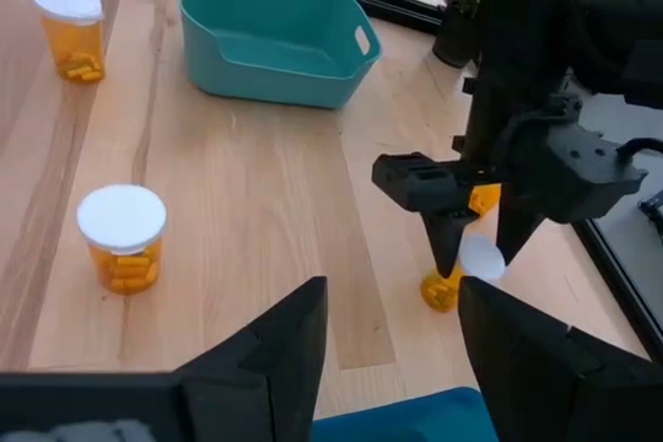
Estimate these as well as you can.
Give me the side offset to the small amber bottle at (122, 210), measured from the fingertips.
(1) 0.144 m to the left
(2) 0.144 m to the right

1

I'd like the distance from the camera to the small amber bottle at (122, 210).
(1) 0.119 m
(2) 0.227 m
(3) 0.434 m

2

